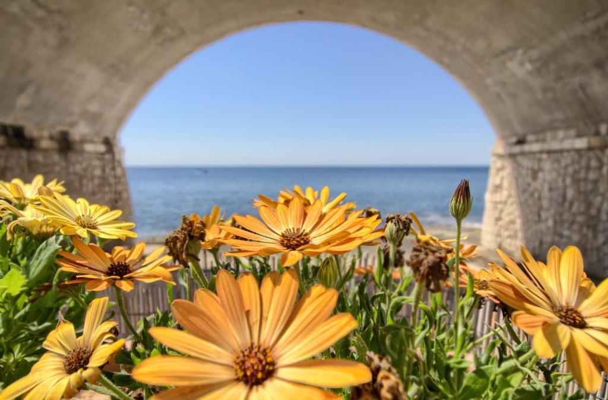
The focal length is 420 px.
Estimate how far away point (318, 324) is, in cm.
13.1
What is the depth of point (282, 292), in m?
0.141
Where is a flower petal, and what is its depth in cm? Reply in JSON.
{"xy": [181, 371], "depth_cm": 11.9}
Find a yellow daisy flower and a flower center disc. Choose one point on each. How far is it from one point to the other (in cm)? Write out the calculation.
Yellow daisy flower: at (253, 343), depth ~ 14.0 cm
Flower center disc: at (254, 365), depth ~ 13.4 cm
Gap in the image plane ~ 0.5 cm
Depth gap = 14.0 - 13.4 = 0.6 cm
Distance = sqrt(gap in the image plane**2 + depth gap**2) = sqrt(0.5**2 + 0.6**2) = 0.8 cm
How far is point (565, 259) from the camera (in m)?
0.158
